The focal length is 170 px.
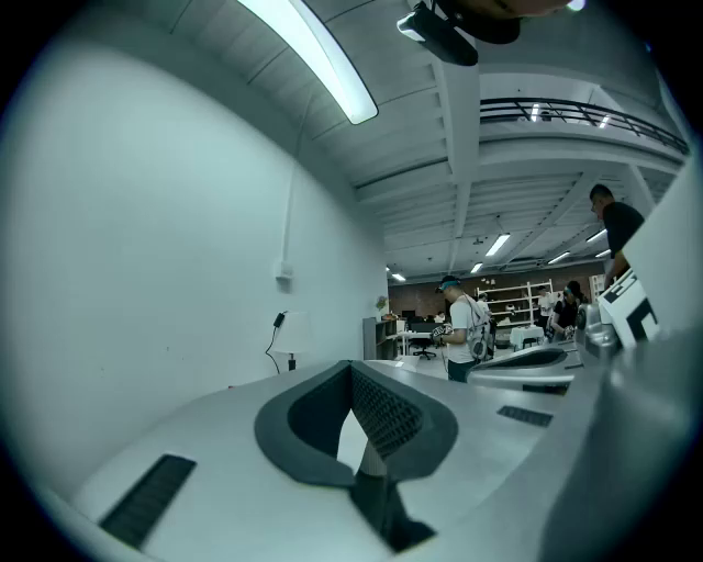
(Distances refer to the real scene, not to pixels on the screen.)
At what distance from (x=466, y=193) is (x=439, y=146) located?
74.3 cm

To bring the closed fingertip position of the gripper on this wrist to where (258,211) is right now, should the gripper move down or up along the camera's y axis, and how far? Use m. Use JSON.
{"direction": "up", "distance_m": 0.418}

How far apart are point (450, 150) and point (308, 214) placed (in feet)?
4.611

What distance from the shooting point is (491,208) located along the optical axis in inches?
82.23

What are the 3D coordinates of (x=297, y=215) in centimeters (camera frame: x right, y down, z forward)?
(-33.7, -42.8, 100.6)

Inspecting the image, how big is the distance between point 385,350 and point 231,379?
1593 mm

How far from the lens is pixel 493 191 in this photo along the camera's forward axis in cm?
173.9

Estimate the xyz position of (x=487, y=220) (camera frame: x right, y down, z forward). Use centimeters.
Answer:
(251.5, -113.3, 243.4)

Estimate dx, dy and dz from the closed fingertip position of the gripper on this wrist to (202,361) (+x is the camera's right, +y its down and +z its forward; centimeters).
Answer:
(-56.3, 24.9, 36.2)

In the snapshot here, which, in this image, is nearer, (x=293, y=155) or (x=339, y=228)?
(x=293, y=155)

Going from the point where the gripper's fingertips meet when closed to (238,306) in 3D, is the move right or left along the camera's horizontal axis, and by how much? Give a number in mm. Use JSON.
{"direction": "left", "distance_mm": 488}

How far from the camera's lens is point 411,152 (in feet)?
4.436

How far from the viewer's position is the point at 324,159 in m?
1.337

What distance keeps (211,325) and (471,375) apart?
30.38 inches

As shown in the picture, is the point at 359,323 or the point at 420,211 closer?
the point at 359,323

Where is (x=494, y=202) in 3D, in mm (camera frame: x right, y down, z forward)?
(2252, -1234, 1951)

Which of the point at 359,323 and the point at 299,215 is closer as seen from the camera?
the point at 299,215

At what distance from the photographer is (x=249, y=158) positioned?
696mm

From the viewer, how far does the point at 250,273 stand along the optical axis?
711 mm

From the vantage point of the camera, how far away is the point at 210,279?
0.545 metres

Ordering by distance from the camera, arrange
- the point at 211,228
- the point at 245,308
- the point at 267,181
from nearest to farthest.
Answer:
the point at 211,228
the point at 245,308
the point at 267,181

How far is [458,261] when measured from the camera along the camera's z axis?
4.331 metres

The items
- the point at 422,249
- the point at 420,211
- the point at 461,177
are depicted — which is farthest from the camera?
the point at 422,249

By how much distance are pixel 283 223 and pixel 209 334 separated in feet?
2.257

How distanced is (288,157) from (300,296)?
3.123 feet

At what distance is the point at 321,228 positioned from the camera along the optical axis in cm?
121.8

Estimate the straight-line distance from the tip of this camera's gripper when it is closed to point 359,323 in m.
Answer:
1.554
